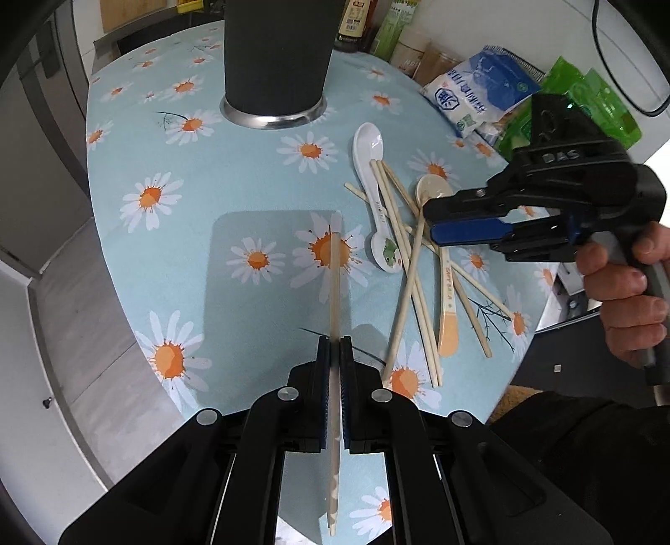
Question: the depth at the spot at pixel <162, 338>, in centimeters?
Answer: The camera is 13.8 cm from the spot at pixel <162, 338>.

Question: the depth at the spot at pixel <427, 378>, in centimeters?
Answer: The camera is 16.7 cm from the spot at pixel <427, 378>.

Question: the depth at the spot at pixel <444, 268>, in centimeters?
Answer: The camera is 18.8 cm from the spot at pixel <444, 268>.

